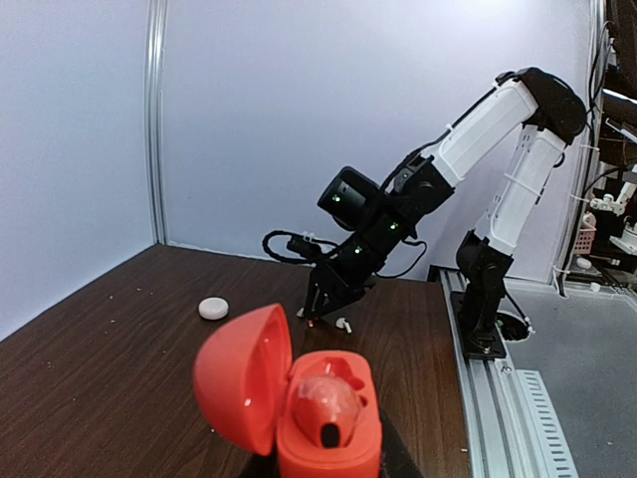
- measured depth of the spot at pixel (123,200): 70 centimetres
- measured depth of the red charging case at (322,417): 6 centimetres
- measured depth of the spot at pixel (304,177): 73 centimetres
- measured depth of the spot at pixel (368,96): 64 centimetres
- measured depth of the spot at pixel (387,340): 49 centimetres
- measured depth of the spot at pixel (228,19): 63 centimetres
